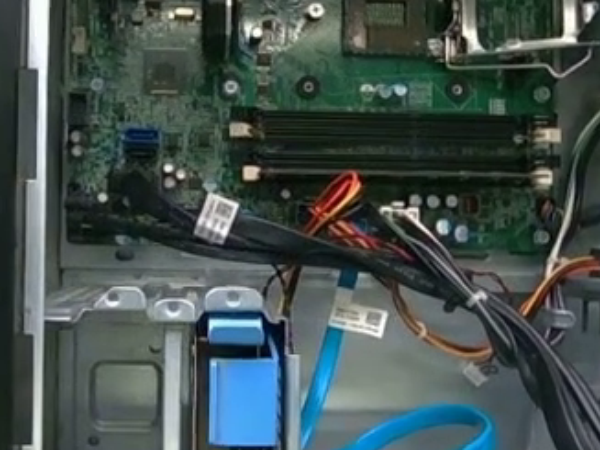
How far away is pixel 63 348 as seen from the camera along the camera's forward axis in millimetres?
360

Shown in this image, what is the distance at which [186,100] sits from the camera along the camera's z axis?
357mm

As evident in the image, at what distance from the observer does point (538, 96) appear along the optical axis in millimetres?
382

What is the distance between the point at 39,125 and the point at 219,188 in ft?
0.528

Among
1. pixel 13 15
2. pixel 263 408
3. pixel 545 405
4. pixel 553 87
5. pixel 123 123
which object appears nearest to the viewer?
pixel 13 15

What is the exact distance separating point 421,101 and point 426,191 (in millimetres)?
45

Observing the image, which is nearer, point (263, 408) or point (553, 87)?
point (263, 408)

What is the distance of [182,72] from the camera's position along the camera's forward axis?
14.06 inches

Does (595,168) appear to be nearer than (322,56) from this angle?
No

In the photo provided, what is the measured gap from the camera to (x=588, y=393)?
0.975 feet

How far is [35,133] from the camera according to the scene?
0.659 feet

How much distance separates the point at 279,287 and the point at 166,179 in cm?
7.9

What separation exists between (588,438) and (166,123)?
226 mm

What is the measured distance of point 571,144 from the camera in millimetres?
393

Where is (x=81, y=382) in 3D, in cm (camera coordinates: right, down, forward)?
(-11.1, 8.1, 36.1)

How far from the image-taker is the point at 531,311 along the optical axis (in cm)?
36.1

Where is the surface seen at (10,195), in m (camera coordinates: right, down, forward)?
(-0.081, -0.008, 0.195)

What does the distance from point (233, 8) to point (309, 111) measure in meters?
0.076

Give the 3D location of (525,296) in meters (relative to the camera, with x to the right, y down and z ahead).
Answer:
(0.113, 0.036, 0.385)

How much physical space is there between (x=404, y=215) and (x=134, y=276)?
136 mm

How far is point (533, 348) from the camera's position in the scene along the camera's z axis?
0.996 ft

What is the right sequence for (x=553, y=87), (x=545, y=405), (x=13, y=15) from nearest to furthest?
(x=13, y=15) < (x=545, y=405) < (x=553, y=87)

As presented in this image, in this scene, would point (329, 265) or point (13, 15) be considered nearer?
point (13, 15)
